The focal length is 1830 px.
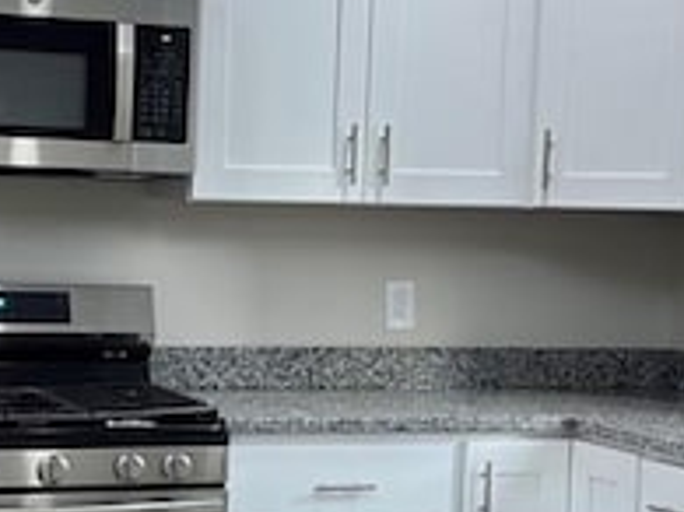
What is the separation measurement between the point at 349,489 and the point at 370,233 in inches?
33.8

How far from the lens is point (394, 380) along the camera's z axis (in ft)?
14.6

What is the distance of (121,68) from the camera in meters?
3.82

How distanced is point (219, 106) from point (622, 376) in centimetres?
136

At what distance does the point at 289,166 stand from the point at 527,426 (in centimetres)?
76

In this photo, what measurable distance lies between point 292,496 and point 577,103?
1147mm

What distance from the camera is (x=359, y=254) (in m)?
4.45

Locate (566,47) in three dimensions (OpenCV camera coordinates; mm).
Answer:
(501, -468, 4215)

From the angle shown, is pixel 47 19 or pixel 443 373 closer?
pixel 47 19

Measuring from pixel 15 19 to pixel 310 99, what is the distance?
690 mm

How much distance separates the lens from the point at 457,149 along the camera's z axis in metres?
4.18

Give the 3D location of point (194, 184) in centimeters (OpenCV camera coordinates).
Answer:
(-32, -16, 395)

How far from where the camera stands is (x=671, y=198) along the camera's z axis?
4153 mm

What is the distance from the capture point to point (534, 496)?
3937 millimetres

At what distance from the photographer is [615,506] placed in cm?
382

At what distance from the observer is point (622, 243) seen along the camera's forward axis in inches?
185

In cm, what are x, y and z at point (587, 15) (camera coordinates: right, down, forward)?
(55, -54, 421)

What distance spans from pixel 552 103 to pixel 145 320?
1.04m

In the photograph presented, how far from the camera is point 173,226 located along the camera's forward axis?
425cm
